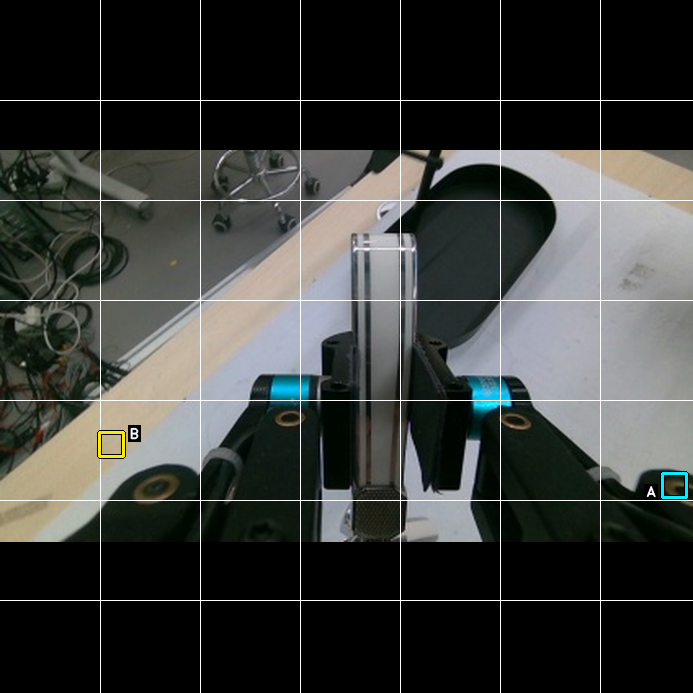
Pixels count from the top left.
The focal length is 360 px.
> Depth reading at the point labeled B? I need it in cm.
37.2 cm
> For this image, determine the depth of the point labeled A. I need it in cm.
5.8 cm
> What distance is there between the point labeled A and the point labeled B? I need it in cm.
44.4 cm
